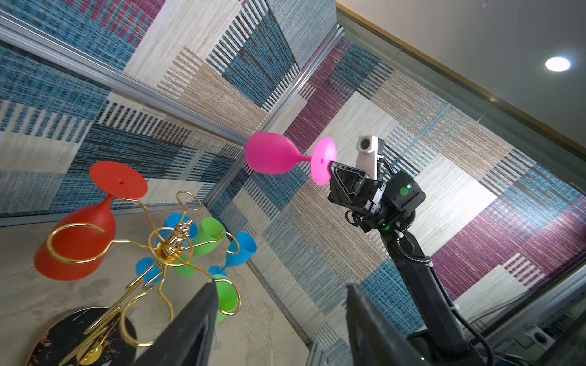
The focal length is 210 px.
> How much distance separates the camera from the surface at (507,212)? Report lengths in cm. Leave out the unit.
62.5
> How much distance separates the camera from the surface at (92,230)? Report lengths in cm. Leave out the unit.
31.3
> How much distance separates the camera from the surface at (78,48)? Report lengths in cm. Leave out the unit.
36.6
